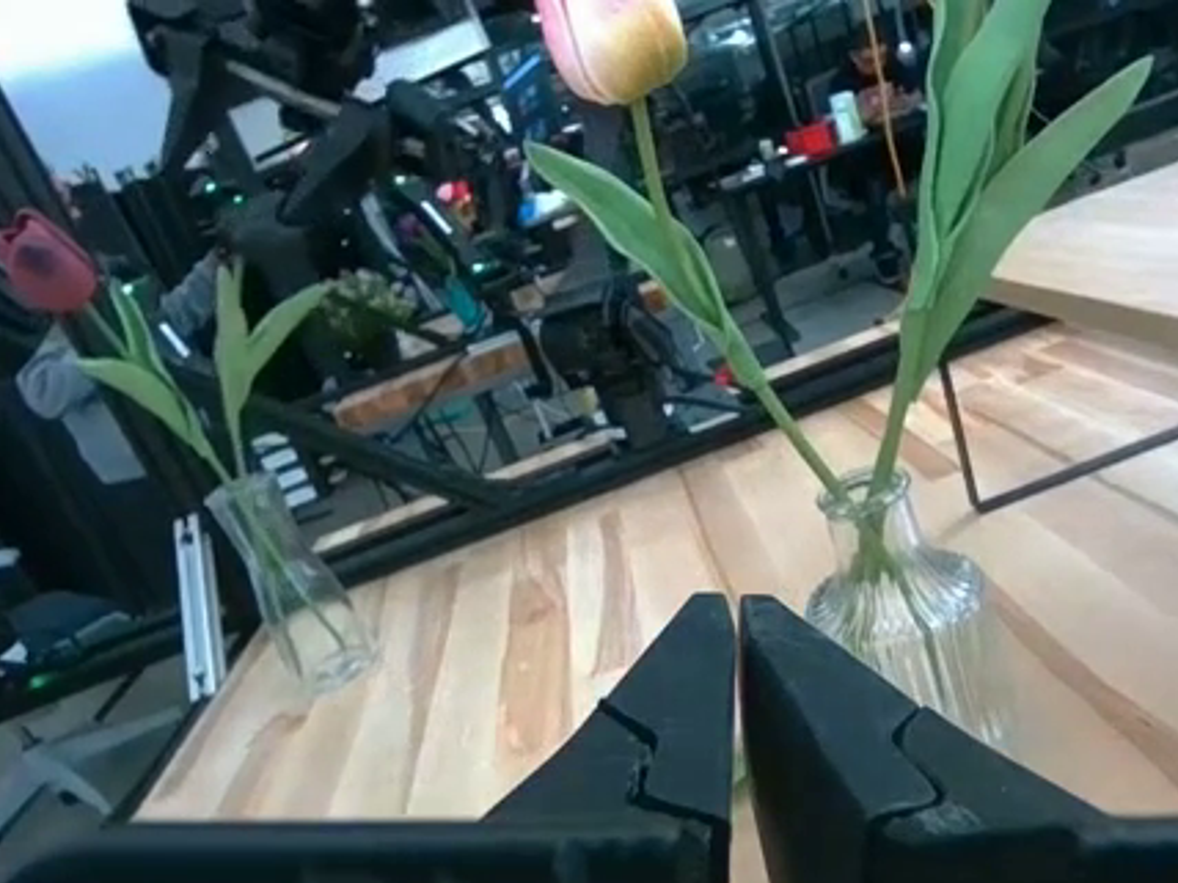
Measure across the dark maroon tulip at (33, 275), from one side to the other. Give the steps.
True size ≈ 4.0 cm
Edges: (11, 297), (72, 237)
Apparent size = √((72 − 11)² + (297 − 237)²) = 86 px
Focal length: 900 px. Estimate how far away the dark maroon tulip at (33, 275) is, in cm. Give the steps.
Distance = focal length × true size / apparent size = 900 × 4.0 / 86 = 41.9 cm
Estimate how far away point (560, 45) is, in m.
0.228
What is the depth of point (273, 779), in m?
0.497
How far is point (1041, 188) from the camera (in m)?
0.234
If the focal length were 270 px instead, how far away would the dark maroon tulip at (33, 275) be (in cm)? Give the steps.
Distance = focal length × true size / apparent size = 270 × 4.0 / 86 = 12.6 cm
